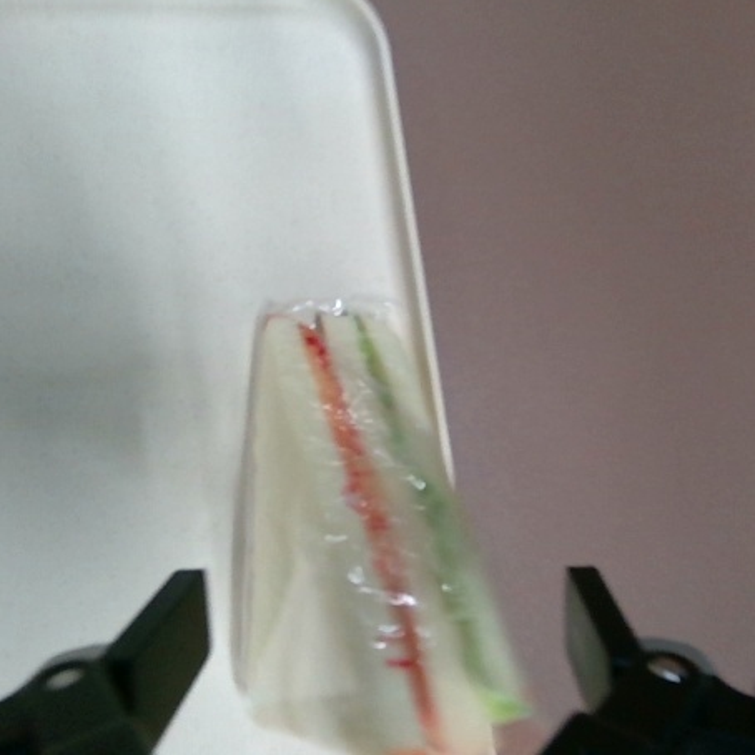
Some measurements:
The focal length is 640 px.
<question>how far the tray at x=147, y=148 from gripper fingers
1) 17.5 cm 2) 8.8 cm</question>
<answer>1</answer>
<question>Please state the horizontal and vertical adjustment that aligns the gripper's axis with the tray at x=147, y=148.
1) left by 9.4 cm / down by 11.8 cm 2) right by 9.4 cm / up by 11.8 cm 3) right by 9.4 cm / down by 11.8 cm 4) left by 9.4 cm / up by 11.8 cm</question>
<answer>4</answer>
